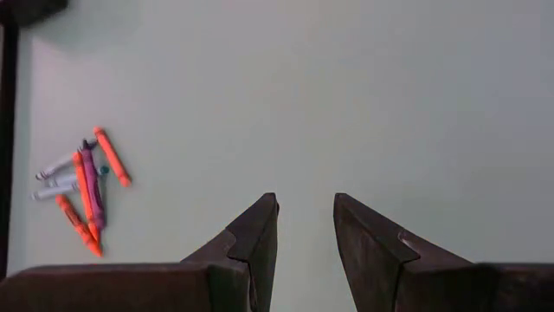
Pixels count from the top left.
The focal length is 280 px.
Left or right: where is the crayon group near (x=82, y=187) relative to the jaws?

left

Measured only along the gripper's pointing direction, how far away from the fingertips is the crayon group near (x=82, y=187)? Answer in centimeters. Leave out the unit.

15.2

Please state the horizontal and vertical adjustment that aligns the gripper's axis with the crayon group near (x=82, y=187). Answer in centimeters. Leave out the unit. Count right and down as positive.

-20.6, 6.6

